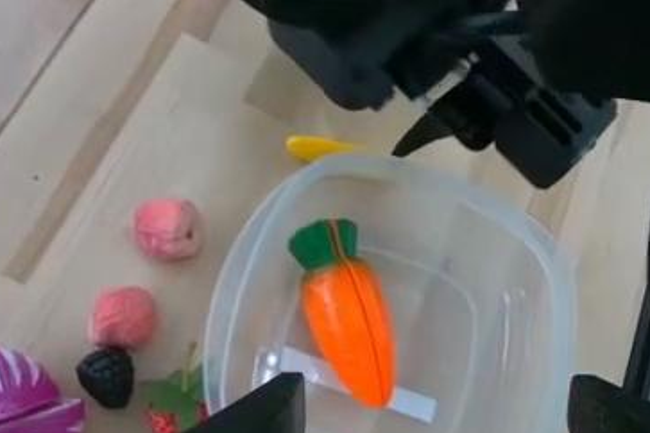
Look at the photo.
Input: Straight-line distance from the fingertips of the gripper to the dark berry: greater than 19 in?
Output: No
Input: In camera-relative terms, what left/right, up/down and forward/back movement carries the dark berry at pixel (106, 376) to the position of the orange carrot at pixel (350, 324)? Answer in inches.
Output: Right 4.1 in, up 0.9 in and forward 0.7 in
